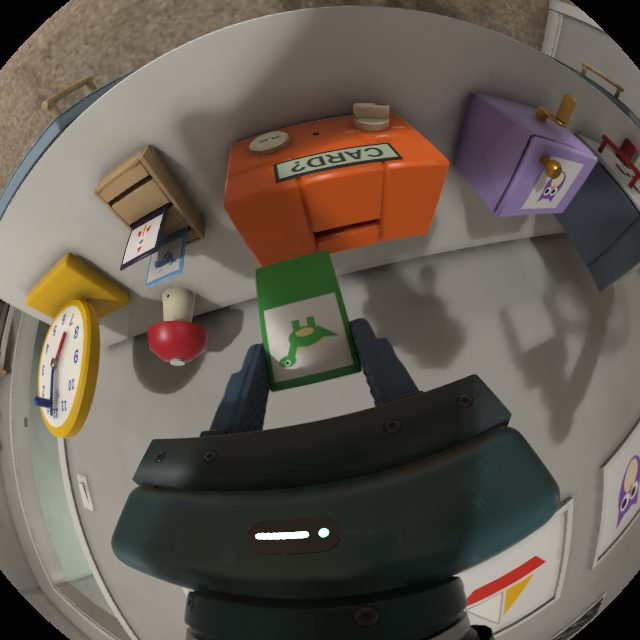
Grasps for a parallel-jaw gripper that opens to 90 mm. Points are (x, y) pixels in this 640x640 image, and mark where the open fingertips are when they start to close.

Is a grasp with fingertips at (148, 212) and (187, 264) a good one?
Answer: Yes

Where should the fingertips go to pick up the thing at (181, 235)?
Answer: [[124, 233], [191, 253]]

